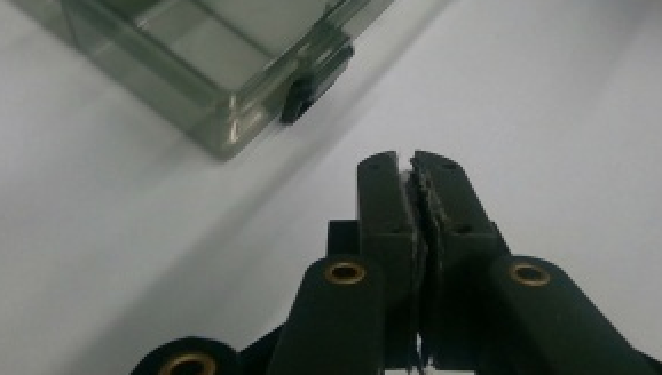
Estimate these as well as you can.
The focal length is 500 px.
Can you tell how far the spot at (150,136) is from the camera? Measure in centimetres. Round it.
17cm.
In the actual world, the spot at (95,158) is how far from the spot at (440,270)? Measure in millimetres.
125mm.
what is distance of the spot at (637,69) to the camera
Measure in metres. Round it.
0.24m.
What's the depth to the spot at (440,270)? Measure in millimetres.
78mm.
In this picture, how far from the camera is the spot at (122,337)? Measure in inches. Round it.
6in.
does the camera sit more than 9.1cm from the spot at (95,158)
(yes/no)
Yes.
